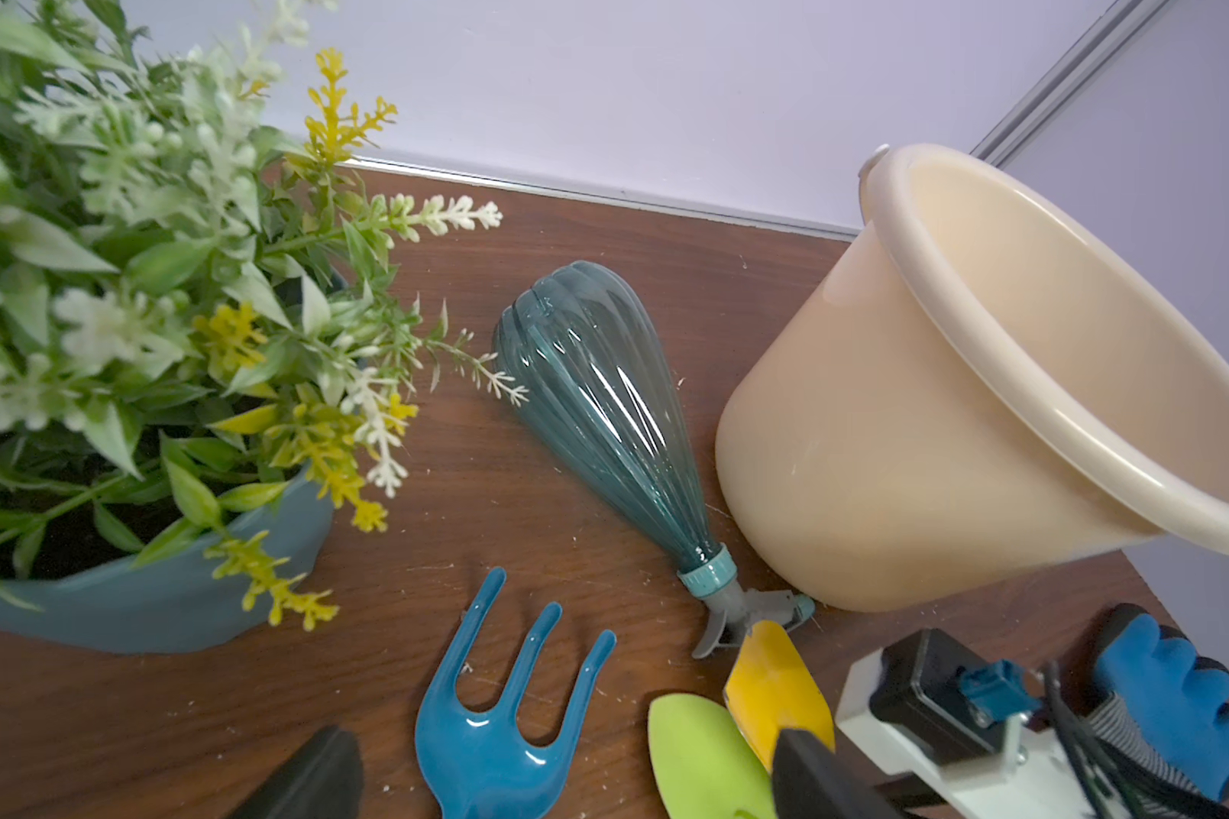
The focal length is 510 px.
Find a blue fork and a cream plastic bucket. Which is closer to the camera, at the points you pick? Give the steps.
Blue fork: at (495, 781), depth ≈ 21.9 cm
Cream plastic bucket: at (984, 418), depth ≈ 19.2 cm
Comparison: 19.2 < 21.9
Answer: cream plastic bucket
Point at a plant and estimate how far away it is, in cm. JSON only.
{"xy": [108, 338], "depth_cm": 8.6}
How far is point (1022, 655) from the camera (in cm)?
37.3
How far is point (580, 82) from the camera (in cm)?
42.5
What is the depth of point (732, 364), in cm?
42.5
